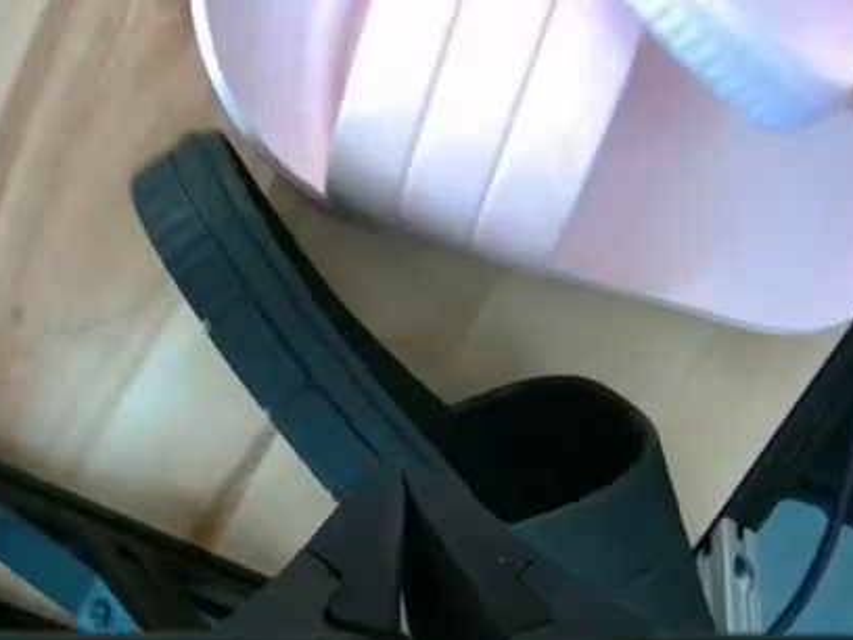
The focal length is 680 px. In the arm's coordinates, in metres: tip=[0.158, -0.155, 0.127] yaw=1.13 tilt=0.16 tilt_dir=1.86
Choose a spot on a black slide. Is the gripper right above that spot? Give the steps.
Black slide: pixel (304, 356)
Where the gripper would land: (332, 337)
Gap right in the picture ≈ -0.015 m
Gap up in the picture ≈ 0.011 m, after correcting for the viewing angle (in raw pixels, the point is below the landing spot)
Picture right, in the arm's axes = (cos(yaw), sin(yaw)) = (cos(1.13), sin(1.13)) = (0.427, 0.904)
Picture up, in the arm's axes = (-sin(yaw), cos(yaw)) = (-0.904, 0.427)
Move = gap right * picture right + gap up * picture up = -0.015 * (0.427, 0.904) + 0.011 * (-0.904, 0.427) = (-0.016, -0.009) m
Target = tip + move = (0.158, -0.155) + (-0.016, -0.009) = (0.142, -0.164) m
Length of the move = sqrt((-0.016)^2 + (-0.009)^2) = 0.018 m
Lined up (within 0.02 m)? 0.018 < 0.02, so yes
